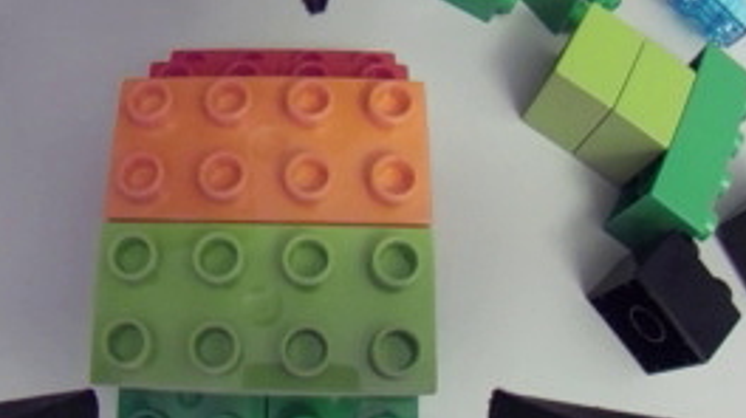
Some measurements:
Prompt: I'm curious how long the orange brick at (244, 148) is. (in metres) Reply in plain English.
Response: End to end, the orange brick at (244, 148) spans about 0.061 metres.

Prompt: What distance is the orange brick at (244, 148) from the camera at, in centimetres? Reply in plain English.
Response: From the viewpoint of this photo, the orange brick at (244, 148) is 12.2 centimetres away.

